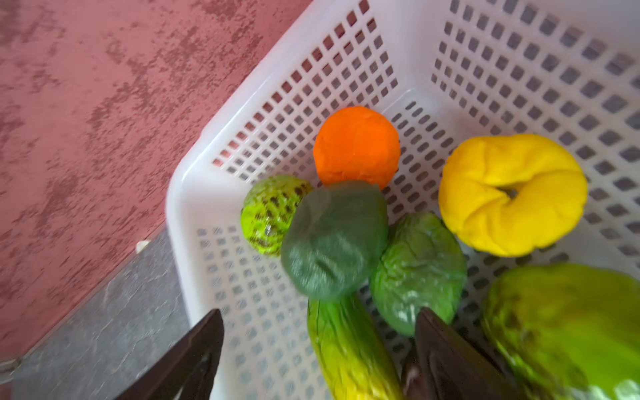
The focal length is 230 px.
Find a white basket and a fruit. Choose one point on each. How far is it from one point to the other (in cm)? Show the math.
White basket: at (463, 68), depth ≈ 15.9 cm
Fruit: at (272, 200), depth ≈ 17.8 cm
Difference across the image ≈ 16.5 cm
Depth difference = 17.8 - 15.9 = 1.9 cm
Distance = sqrt(difference across the image^2 + depth difference^2) = sqrt(16.5^2 + 1.9^2) = 16.6 cm
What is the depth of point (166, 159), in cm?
29.3
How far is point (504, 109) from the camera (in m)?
0.15
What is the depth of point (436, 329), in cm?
8.0
